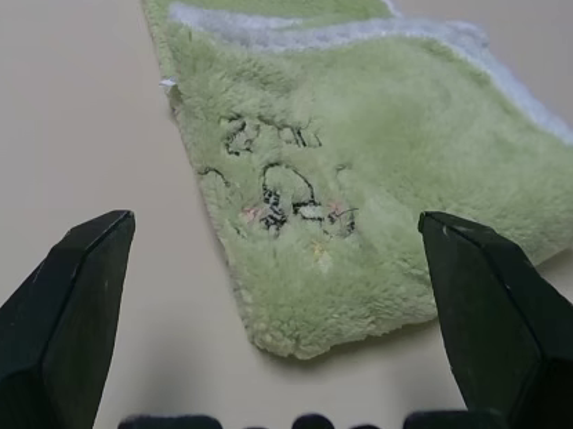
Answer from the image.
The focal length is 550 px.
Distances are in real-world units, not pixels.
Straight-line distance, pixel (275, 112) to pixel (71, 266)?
12.0cm
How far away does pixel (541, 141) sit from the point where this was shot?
20.1cm
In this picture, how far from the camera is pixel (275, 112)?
19.7cm
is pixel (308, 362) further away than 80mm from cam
yes
